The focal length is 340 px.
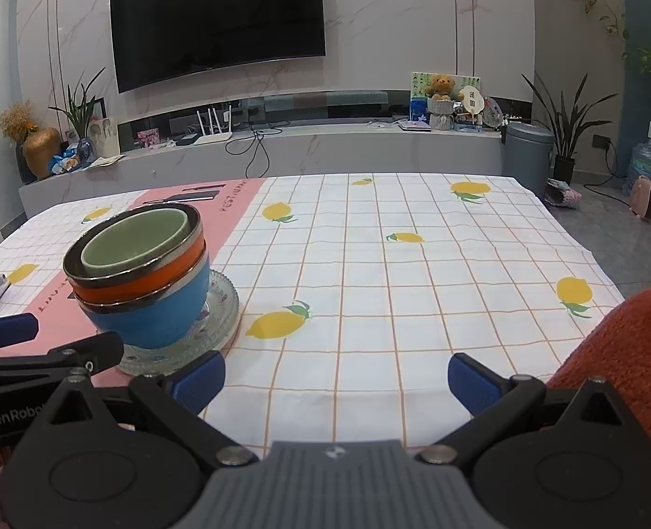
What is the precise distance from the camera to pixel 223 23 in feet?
4.661

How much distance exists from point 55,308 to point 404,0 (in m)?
1.943

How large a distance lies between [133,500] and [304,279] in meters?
0.350

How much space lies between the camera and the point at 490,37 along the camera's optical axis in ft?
4.822

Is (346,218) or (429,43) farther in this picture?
(429,43)

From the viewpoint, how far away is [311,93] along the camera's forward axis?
1.740 m

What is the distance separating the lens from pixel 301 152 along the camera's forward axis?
1.657m

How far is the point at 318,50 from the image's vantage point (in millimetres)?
1511

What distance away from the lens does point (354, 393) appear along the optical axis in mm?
254

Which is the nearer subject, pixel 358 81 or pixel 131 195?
pixel 131 195

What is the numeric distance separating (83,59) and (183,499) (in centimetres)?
251.3

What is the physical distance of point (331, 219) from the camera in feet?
1.690

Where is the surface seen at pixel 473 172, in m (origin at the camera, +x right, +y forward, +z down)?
(0.761, 1.648, -0.482)

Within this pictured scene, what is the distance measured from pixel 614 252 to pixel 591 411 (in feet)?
5.243

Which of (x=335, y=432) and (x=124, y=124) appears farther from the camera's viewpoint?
(x=124, y=124)

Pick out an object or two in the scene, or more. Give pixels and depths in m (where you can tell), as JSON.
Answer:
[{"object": "green bowl", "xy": [134, 240]}, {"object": "checked lemon-print cloth", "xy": [390, 284], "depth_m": 0.369}]

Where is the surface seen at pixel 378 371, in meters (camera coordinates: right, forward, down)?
(0.042, 0.270, 0.086)

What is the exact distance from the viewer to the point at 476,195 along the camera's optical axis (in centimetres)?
57.7
